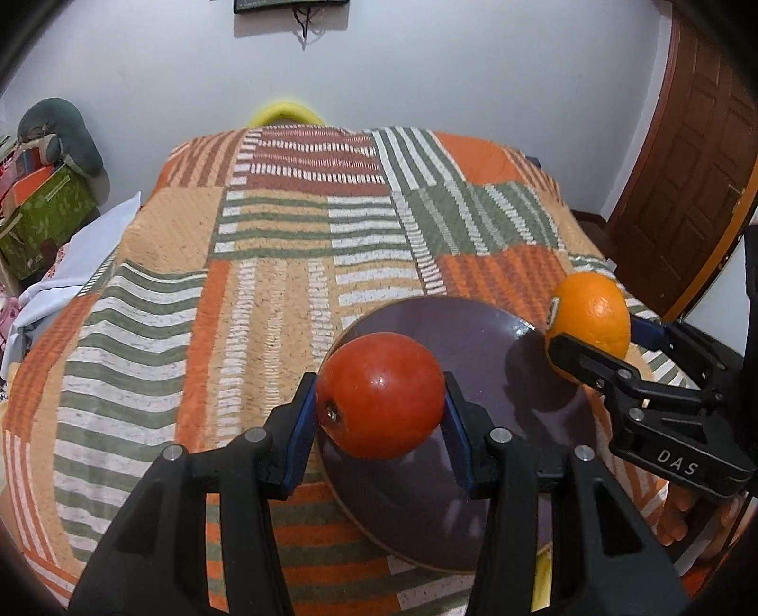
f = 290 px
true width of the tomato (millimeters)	45
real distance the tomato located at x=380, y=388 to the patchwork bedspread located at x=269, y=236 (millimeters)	228
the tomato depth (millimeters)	87
